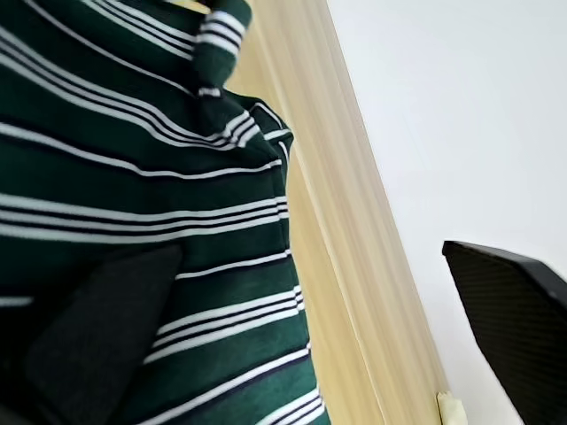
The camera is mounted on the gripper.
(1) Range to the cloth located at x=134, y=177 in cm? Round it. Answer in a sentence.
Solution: From where the picture was taken, the cloth located at x=134, y=177 is about 11 centimetres away.
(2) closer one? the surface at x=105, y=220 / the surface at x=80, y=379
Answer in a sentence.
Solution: Of the surface at x=80, y=379 and the surface at x=105, y=220, the one nearer the lens is the surface at x=80, y=379.
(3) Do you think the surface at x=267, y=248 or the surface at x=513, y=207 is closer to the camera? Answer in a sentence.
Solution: Comparing how far the surface at x=267, y=248 and the surface at x=513, y=207 are from the camera, the nearer is the surface at x=267, y=248.
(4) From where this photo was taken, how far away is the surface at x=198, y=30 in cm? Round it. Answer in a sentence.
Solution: Along the camera's viewing axis, the surface at x=198, y=30 is 13 centimetres out.
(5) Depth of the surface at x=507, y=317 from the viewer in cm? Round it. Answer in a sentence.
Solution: Relative to the camera, the surface at x=507, y=317 sits at a depth of 7 centimetres.
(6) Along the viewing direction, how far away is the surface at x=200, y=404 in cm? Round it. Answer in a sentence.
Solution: The distance between the lens and the surface at x=200, y=404 is 10 centimetres.
